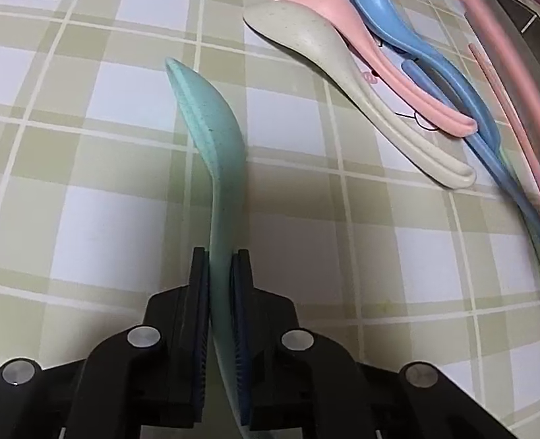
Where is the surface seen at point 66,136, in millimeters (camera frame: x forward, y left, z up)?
(133, 74, 29)

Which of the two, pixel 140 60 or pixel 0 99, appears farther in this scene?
pixel 140 60

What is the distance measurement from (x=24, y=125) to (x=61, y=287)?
0.064 metres

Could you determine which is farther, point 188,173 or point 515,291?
point 515,291

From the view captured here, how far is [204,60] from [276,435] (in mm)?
156

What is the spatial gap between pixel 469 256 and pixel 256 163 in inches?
4.44

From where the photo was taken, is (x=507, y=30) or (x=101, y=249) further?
(x=507, y=30)

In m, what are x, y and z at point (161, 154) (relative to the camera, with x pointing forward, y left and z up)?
(0.145, 0.040, 0.024)

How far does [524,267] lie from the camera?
195mm

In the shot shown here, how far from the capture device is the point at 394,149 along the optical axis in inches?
7.56

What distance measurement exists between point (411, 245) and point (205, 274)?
99 mm

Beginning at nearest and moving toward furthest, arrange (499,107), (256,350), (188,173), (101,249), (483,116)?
(256,350), (101,249), (188,173), (483,116), (499,107)

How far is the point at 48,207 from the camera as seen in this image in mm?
121

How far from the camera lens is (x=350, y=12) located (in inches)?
8.09

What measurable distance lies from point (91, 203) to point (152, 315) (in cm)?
5.5

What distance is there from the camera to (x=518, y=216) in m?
0.210

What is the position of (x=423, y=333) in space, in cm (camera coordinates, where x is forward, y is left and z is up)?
(15.4, -6.3, -4.8)

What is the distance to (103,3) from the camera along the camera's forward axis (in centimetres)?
16.7

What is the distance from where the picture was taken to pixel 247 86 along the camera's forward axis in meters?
0.175

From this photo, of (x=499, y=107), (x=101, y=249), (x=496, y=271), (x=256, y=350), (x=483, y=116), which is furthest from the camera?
(x=499, y=107)

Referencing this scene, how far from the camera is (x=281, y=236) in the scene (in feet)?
0.491

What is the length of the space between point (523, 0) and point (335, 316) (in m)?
0.593

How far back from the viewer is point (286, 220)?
0.153 meters
